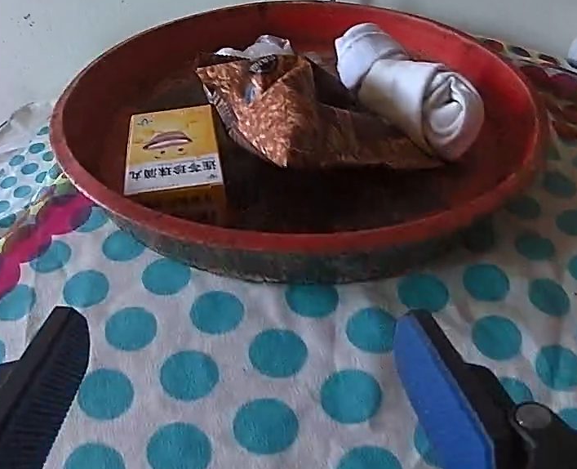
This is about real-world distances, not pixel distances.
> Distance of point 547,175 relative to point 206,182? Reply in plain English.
It comes to 217 millimetres.
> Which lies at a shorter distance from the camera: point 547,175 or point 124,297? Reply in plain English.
The nearer one is point 124,297.
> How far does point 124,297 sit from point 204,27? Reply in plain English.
289 millimetres or so.
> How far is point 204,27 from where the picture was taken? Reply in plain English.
Roughly 422 millimetres.
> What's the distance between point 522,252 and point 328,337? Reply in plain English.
Around 118 millimetres, point to point.
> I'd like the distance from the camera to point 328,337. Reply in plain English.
The depth is 215 millimetres.
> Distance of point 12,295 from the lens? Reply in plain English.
229 millimetres or so.
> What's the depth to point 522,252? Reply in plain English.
Maybe 250 millimetres.
